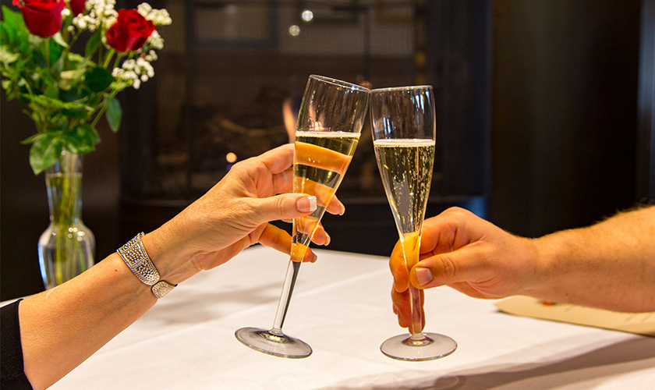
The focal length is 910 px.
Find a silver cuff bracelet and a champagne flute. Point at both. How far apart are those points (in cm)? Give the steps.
Silver cuff bracelet: pixel (143, 266), depth ~ 80.8 cm
Champagne flute: pixel (319, 180), depth ~ 80.9 cm
Offset in the image plane ~ 17.4 cm
Depth offset = 80.9 - 80.8 = 0.1 cm
Distance = sqrt(offset in the image plane**2 + depth offset**2) = sqrt(17.4**2 + 0.1**2) = 17.4 cm
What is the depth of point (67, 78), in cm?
111.9
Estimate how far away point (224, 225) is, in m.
0.79
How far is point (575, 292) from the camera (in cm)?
91.6
